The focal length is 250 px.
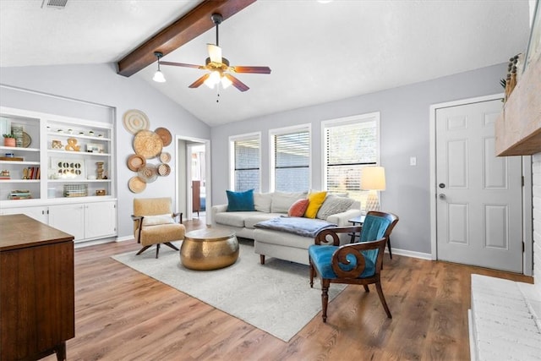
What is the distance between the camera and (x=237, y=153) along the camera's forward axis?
604cm

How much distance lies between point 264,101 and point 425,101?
106 inches

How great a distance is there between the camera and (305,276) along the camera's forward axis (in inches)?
114

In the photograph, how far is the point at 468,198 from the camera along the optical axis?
3.23 meters

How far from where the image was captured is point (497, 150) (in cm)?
204

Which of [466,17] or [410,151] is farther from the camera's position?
[410,151]

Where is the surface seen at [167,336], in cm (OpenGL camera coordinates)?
(-75, -114, -182)

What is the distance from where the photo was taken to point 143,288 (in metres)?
2.62

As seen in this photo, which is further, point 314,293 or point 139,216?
point 139,216

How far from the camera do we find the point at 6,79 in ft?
11.6

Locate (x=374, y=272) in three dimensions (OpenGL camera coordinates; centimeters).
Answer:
(85, -75, -205)

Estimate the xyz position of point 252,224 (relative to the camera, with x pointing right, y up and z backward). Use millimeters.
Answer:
(-303, -733, -4180)

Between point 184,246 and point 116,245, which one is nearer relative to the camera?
point 184,246

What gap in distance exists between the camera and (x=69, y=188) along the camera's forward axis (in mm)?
4316

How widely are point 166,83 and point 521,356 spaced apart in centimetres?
577

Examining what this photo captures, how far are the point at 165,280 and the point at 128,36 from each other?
11.1ft

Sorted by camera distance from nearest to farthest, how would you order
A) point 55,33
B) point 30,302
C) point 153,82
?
point 30,302, point 55,33, point 153,82

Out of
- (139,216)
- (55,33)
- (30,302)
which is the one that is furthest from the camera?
(139,216)

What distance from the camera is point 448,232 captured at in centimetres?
337

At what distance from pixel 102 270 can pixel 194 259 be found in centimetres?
122

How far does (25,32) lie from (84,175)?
7.85 ft

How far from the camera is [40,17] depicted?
2.63 metres

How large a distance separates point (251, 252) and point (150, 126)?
336 cm
